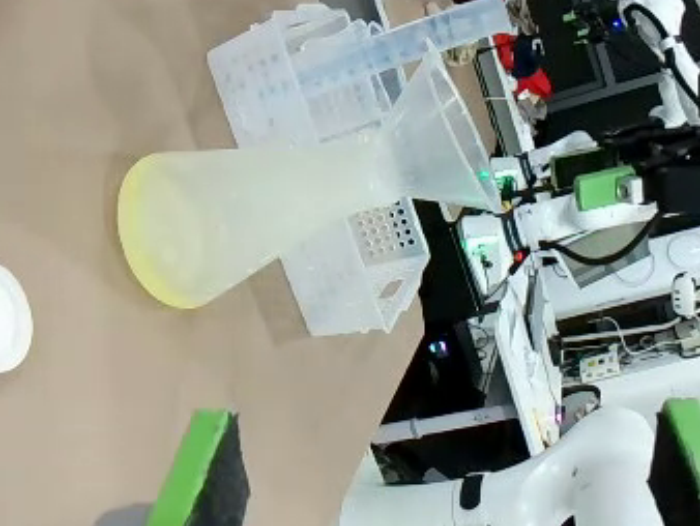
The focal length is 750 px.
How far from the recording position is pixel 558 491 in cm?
83.1

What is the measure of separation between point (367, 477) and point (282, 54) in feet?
1.978

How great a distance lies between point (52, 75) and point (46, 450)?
0.217m

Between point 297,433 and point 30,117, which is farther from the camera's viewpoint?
point 297,433

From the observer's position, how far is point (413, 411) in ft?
8.771

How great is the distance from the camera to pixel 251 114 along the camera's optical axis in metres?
0.613

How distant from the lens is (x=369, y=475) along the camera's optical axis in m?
0.980

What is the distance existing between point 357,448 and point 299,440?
0.118 metres

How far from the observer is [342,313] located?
0.650 metres

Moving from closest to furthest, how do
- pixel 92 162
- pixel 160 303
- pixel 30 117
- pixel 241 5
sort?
pixel 30 117 < pixel 92 162 < pixel 160 303 < pixel 241 5

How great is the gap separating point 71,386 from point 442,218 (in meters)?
1.569

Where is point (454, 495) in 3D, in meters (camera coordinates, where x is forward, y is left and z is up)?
(0.865, -0.120, -0.281)

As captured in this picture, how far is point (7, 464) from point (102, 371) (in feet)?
0.308

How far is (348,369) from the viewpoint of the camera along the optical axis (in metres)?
0.730

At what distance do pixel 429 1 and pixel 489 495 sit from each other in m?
1.819

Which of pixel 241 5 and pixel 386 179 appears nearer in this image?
pixel 386 179

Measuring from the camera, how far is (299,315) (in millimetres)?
664

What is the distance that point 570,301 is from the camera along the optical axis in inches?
142.33

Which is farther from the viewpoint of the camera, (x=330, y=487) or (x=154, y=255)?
(x=330, y=487)

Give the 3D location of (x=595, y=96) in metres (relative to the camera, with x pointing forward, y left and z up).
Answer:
(4.107, -1.414, 0.967)

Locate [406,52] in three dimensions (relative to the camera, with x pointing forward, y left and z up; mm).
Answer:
(590, -44, 170)

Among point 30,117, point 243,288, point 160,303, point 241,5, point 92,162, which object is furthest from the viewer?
point 241,5

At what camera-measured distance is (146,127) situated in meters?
0.506
